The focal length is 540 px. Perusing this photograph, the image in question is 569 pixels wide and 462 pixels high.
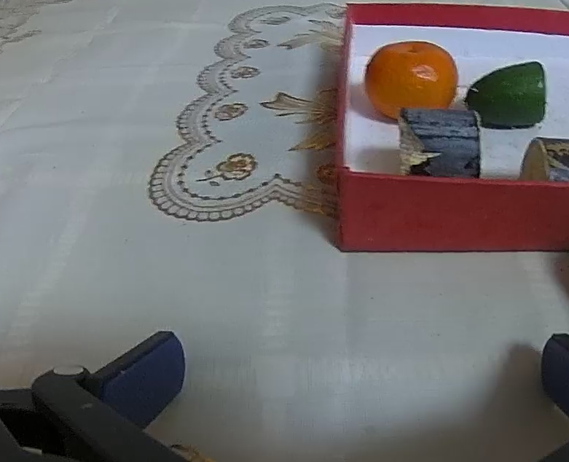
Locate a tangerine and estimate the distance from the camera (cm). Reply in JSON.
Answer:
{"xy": [411, 81], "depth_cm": 23.7}

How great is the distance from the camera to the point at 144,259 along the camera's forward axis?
0.20 meters

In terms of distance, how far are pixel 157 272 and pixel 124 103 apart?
0.15 meters

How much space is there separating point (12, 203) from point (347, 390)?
17.7 centimetres

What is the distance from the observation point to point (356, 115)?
26.1 centimetres

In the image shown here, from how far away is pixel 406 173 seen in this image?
0.619ft

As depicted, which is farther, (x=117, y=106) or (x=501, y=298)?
(x=117, y=106)

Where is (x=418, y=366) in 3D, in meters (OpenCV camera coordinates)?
(0.038, 0.039, 0.149)

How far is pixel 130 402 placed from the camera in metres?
0.11

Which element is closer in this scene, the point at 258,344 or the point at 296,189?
the point at 258,344

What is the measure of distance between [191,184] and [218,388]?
10.5 centimetres

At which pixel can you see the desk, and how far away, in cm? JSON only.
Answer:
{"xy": [89, 197], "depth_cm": 22.9}

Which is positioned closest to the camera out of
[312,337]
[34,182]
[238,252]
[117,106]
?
[312,337]

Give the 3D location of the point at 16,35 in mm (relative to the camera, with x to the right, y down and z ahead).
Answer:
(-256, -176, 441)

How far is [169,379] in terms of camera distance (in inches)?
5.35

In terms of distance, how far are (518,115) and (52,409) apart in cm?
22.4

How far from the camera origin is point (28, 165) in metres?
0.26

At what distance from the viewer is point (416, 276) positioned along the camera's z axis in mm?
177

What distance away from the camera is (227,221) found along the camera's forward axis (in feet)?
0.69
